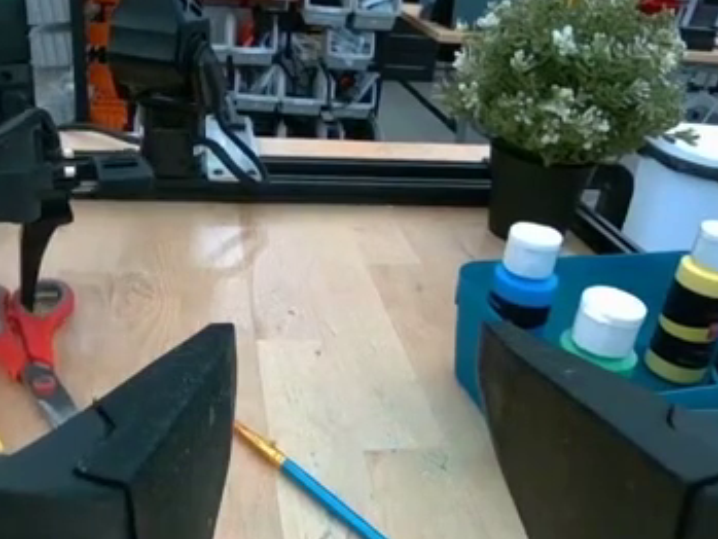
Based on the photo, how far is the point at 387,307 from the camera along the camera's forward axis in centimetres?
47.4

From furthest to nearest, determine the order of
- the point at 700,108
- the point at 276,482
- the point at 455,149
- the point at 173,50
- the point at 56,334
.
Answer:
the point at 700,108, the point at 455,149, the point at 173,50, the point at 56,334, the point at 276,482

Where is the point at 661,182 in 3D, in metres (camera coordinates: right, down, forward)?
(0.801, -0.237, 1.858)

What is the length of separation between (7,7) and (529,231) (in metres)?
0.29

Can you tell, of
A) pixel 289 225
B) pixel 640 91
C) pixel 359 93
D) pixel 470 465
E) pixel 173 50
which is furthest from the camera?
pixel 359 93

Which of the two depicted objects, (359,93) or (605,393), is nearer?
(605,393)

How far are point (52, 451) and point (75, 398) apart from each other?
12.44 inches

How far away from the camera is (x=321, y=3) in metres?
2.07

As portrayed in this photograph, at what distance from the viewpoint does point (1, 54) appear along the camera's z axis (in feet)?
1.01

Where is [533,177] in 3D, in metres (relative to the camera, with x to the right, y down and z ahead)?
(0.137, -0.073, 0.544)

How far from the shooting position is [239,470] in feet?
1.06

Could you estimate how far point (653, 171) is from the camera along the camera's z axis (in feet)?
6.15

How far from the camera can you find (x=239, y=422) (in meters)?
0.35

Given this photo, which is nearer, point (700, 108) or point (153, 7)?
point (153, 7)

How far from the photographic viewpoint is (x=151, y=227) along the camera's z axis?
53.3cm

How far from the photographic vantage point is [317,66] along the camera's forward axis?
2174 mm

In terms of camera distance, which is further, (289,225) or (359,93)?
(359,93)

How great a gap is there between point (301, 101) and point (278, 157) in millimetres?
1564

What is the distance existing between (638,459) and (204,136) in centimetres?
56.8

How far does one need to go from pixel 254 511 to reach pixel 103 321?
0.576 feet

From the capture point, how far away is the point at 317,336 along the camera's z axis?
1.417 ft

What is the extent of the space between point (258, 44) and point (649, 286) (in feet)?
6.21

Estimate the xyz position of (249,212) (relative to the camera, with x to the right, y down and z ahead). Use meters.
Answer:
(-0.097, -0.050, 0.579)
